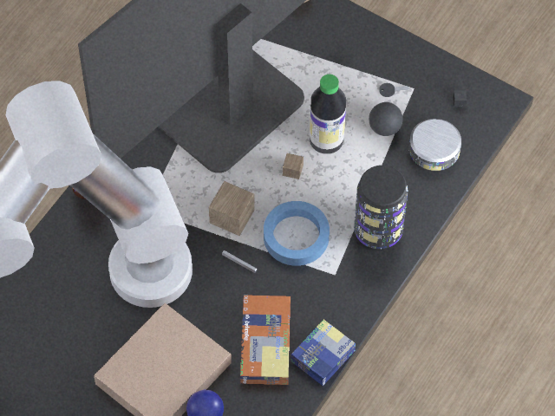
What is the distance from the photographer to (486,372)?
3.802 meters

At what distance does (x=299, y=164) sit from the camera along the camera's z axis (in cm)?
310.6

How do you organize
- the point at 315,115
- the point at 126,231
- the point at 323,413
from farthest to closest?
1. the point at 323,413
2. the point at 315,115
3. the point at 126,231

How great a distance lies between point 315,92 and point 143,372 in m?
0.531

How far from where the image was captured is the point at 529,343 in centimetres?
383.4

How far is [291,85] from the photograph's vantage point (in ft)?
10.513

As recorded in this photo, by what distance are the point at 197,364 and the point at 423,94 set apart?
2.095 ft

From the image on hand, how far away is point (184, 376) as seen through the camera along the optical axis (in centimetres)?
291.0

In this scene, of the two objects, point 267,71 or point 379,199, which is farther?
point 267,71

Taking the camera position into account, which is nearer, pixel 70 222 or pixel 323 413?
pixel 70 222

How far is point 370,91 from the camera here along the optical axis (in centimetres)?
321.1

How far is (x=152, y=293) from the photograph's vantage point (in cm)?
298.1

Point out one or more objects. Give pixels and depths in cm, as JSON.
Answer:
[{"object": "key", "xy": [390, 89], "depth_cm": 320.9}, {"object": "ball", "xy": [385, 119], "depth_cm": 312.1}]

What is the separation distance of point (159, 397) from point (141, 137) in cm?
41.6

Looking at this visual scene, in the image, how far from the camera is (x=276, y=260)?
10.007 ft

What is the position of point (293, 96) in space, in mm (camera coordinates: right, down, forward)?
(27, -188, 3193)

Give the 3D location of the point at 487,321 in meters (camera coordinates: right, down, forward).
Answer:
(0.428, 0.230, 3.858)

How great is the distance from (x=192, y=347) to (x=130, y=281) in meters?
0.153
